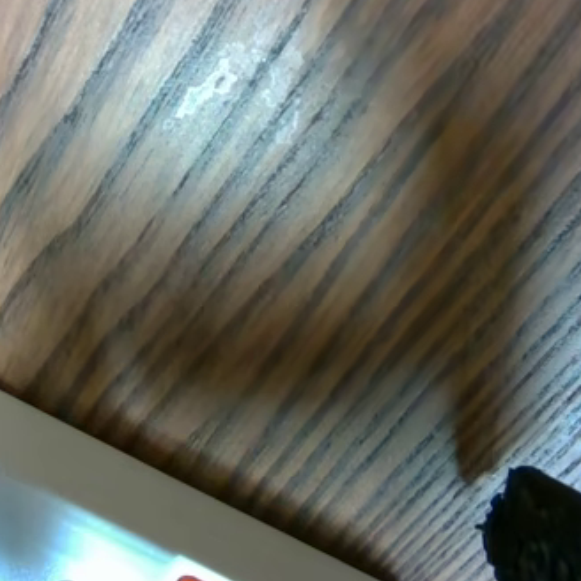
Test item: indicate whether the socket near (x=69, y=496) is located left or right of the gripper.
left
